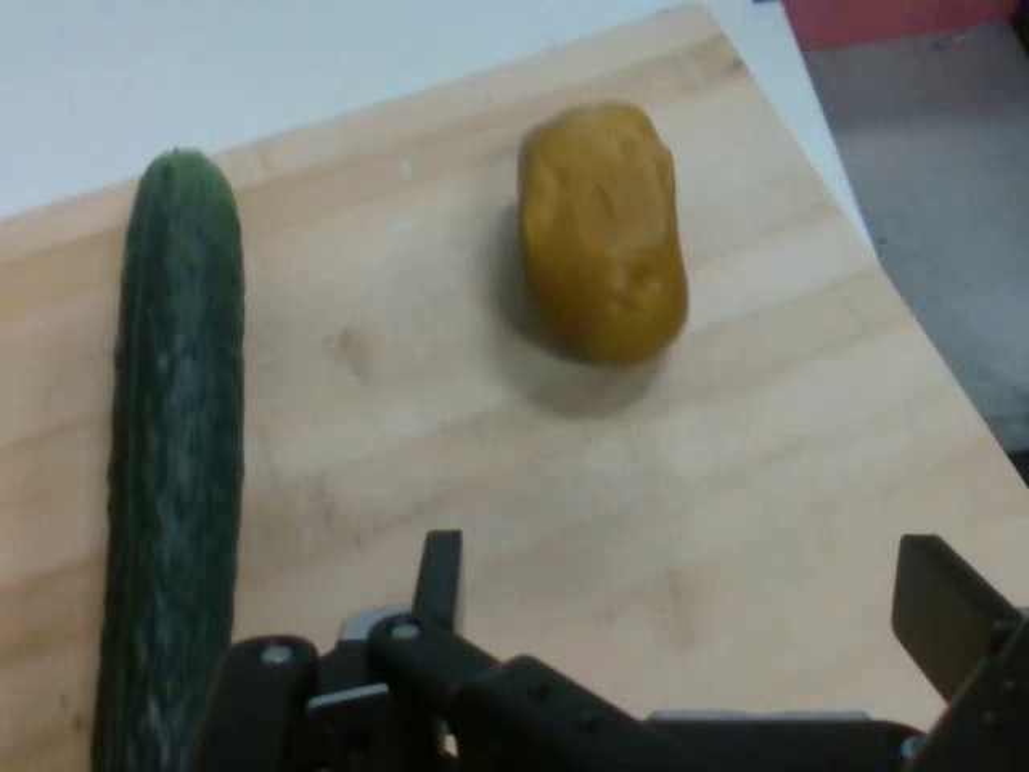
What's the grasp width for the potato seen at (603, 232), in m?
That'd be about 0.051 metres.
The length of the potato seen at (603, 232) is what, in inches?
My estimate is 3.6 inches.
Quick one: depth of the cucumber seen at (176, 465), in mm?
284 millimetres.
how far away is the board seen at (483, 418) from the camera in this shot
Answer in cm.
It's roughly 33.1 centimetres from the lens.
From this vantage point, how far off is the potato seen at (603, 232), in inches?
Looks like 12.1 inches.
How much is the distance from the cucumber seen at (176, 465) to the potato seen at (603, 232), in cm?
Roughly 14.8 centimetres in a straight line.
